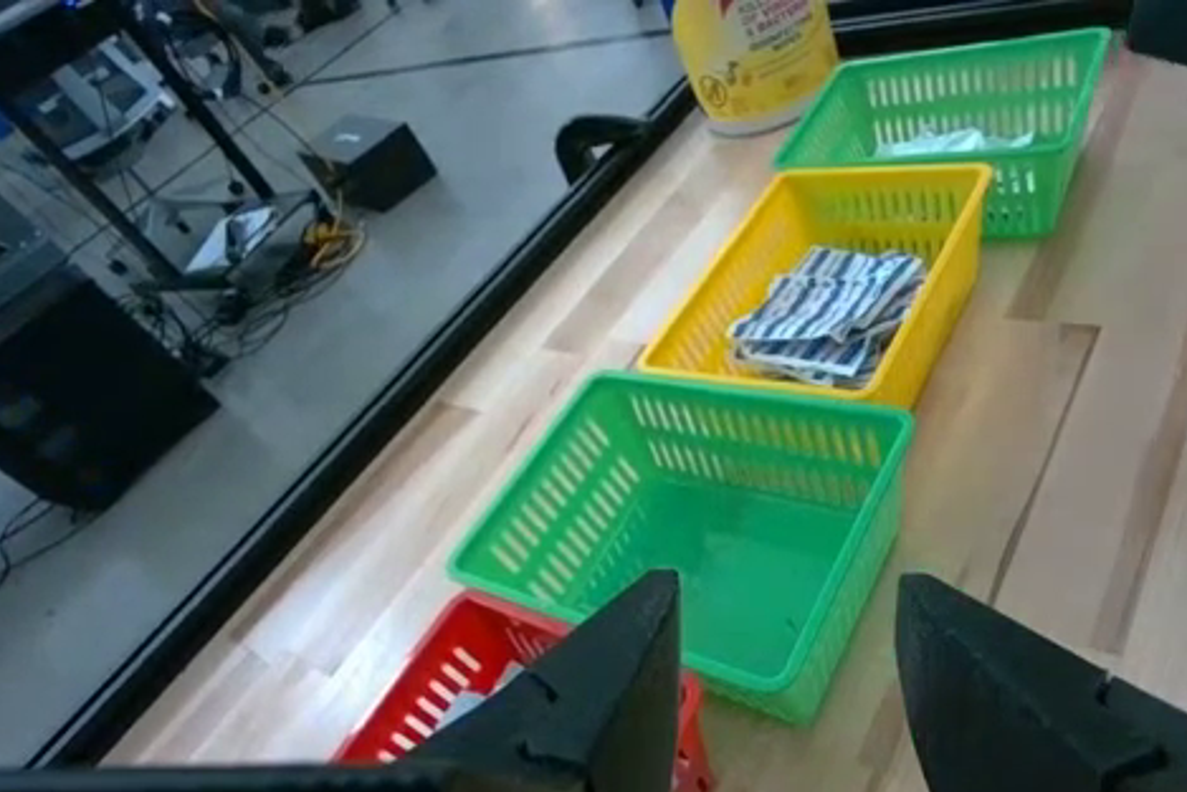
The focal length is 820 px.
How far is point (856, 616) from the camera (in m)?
0.290
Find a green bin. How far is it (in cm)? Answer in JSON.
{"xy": [1003, 87], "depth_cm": 45.0}
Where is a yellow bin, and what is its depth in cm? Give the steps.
Position in the image: (869, 211)
Edge pixels: (716, 256), (969, 290)
Size in the image = √((969 − 716)² + (290 − 256)²) = 255 px
True size ≈ 11.9 cm
Depth = focal length × true size / size in the image = 820 × 11.9 / 255 = 38.3 cm
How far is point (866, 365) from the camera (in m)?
0.369
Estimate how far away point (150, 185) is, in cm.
351.0
